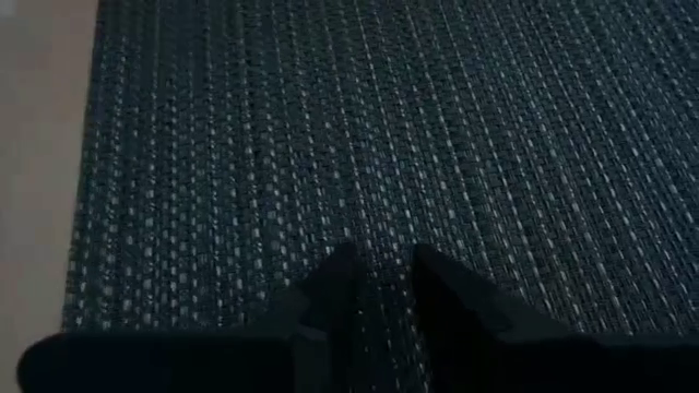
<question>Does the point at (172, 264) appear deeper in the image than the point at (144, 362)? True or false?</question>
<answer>True.</answer>
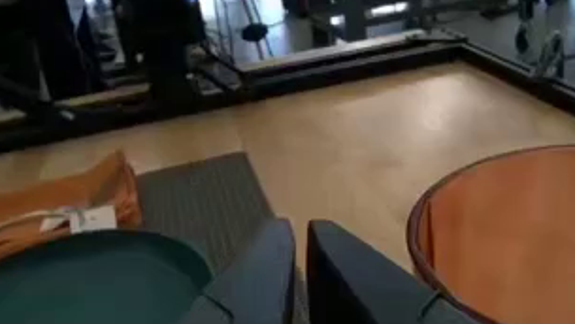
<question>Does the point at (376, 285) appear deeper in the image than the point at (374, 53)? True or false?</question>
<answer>False.</answer>
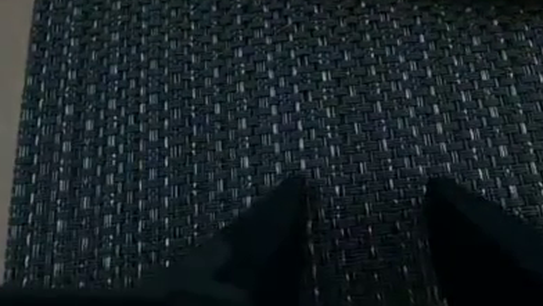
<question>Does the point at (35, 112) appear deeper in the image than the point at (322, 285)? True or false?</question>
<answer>True.</answer>
